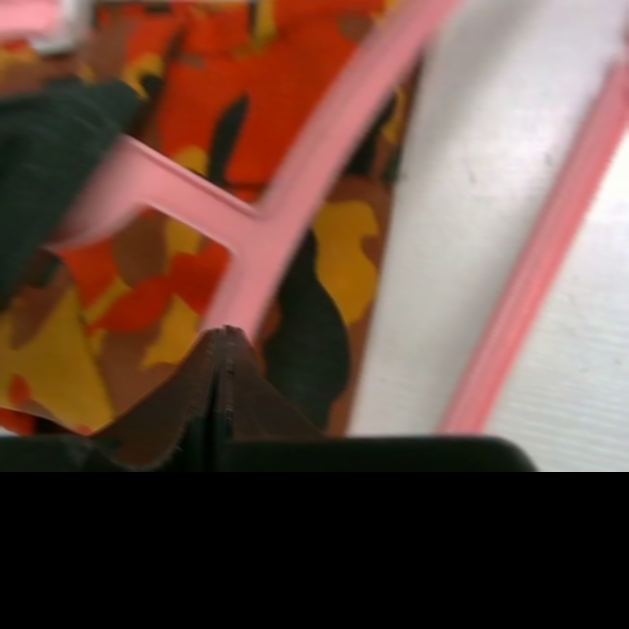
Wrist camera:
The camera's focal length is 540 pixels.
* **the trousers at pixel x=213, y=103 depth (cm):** 28.9
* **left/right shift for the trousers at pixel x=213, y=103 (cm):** left 1.0
